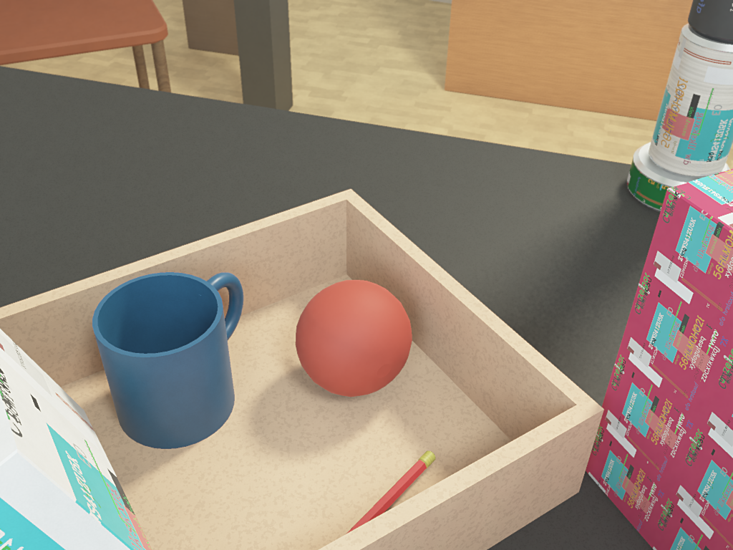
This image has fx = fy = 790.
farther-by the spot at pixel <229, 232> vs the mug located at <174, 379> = 94 millimeters.
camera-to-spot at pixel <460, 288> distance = 510 millimeters.
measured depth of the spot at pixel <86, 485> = 345 millimeters.
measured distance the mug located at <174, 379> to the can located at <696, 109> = 474 millimeters.
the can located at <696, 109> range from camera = 653 millimeters.
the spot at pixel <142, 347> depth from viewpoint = 529 millimeters.
